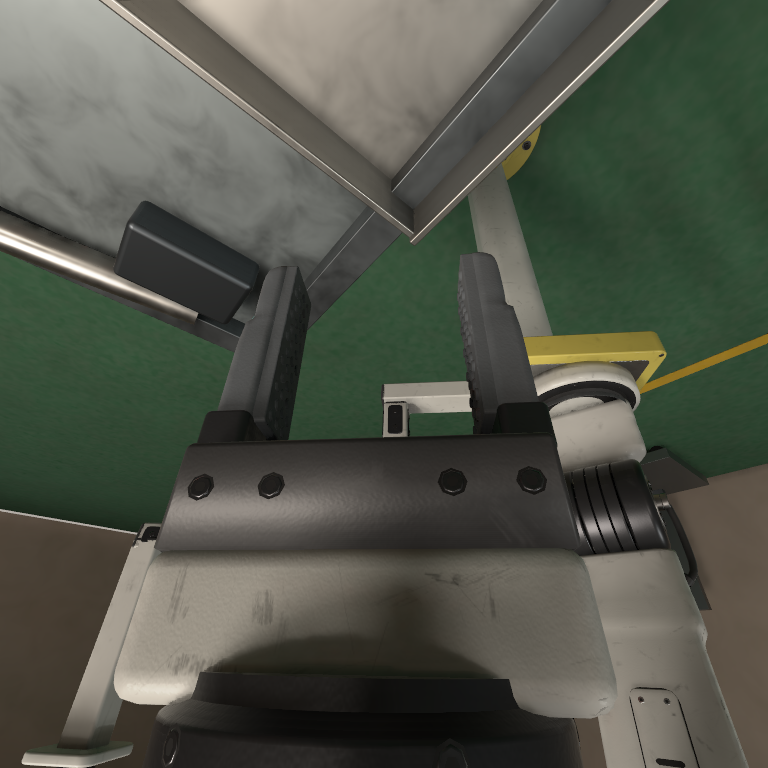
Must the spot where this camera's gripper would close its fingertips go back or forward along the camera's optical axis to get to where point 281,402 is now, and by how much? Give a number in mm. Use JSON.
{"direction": "back", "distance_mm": 25}

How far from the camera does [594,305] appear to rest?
1719mm

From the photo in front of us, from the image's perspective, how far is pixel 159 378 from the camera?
2254mm

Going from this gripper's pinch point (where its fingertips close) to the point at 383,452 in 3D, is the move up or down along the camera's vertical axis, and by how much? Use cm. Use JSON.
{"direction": "down", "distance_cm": 4.5}

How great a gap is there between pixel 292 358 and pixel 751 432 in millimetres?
3494

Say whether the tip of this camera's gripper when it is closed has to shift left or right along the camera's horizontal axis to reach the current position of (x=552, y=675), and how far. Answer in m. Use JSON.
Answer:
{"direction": "right", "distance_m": 0.022}

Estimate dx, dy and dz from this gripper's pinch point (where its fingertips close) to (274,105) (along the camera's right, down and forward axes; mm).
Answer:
(-88, -194, 195)

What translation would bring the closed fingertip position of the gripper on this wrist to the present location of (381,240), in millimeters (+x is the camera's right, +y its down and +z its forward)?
(-2, -126, 312)

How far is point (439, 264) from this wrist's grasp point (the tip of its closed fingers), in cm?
151.9

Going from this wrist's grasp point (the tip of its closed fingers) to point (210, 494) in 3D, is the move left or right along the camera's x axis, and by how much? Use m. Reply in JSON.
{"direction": "left", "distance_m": 0.030}

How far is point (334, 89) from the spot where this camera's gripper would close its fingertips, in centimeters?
31.3

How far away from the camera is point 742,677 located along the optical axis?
8.701 feet

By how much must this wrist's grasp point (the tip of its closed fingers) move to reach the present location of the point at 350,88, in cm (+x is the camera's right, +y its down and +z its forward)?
(-2.8, -22.2, 21.5)

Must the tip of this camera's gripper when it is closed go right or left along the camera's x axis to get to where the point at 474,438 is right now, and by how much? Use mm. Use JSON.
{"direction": "right", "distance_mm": 17}

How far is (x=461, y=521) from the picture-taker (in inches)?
2.47

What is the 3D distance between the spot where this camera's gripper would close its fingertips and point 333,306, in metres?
1.681

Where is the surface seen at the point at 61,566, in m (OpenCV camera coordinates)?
(-3.757, 2.126, 4.598)

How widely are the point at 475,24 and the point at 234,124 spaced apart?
225 millimetres

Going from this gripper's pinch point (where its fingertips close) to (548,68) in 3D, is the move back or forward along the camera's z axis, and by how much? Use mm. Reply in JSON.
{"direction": "forward", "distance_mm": 181}

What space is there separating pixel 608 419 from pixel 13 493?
5413 mm
